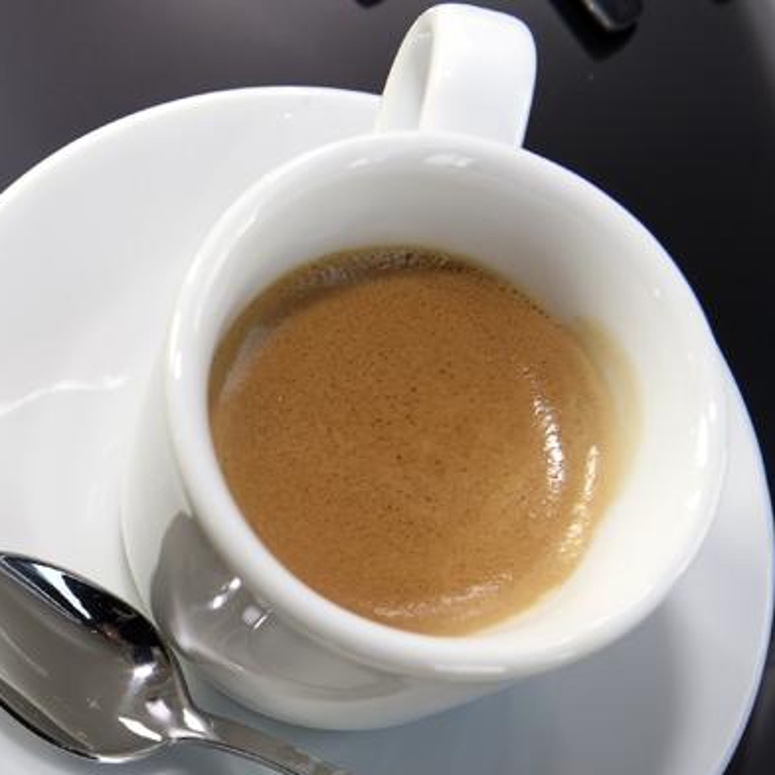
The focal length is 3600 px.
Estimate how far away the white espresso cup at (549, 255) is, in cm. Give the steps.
Endpoints: (431, 9), (431, 714)
Physical span ≈ 8.2 cm
Span in pixels = 714 − 9 = 705 px
Depth = focal length × physical span ÷ span in pixels = 3600 × 8.2 ÷ 705 = 41.9 cm
